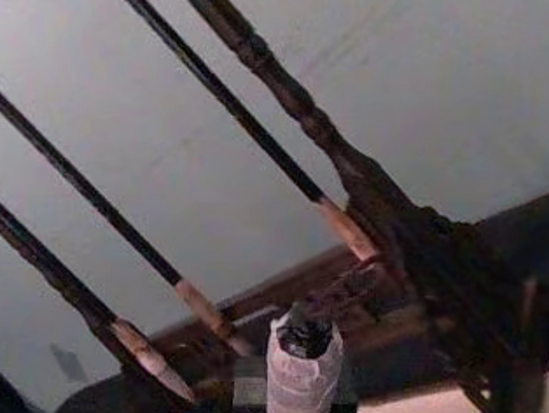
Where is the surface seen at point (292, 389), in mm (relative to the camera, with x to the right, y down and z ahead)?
(4, 36, 140)

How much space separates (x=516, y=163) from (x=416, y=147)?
66mm

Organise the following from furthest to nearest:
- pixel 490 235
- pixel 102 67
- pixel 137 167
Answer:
pixel 137 167, pixel 102 67, pixel 490 235

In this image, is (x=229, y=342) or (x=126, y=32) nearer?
(x=229, y=342)

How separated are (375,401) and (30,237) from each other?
0.234 m

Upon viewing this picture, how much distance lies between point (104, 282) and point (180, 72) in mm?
336

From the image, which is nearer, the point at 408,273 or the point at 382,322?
the point at 408,273

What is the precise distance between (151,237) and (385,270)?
0.408m

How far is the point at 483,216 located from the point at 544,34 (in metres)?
0.146

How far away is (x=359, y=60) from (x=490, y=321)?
0.207 m

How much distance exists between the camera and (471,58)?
420 mm

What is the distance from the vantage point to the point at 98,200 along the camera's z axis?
37.3cm

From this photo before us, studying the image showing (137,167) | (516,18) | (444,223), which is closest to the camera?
(444,223)

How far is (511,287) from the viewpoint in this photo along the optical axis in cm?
34.7

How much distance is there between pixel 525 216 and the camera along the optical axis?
452 mm

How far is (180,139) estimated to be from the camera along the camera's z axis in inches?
22.64

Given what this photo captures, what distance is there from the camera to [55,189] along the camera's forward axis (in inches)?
27.62

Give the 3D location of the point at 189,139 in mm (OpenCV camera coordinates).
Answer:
(-71, -57, 571)

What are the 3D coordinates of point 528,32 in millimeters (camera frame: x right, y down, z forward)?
(147, -101, 394)

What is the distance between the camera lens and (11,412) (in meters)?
1.082

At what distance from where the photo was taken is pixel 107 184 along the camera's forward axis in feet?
2.165

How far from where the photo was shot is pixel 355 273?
336 mm

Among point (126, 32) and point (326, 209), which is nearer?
point (326, 209)
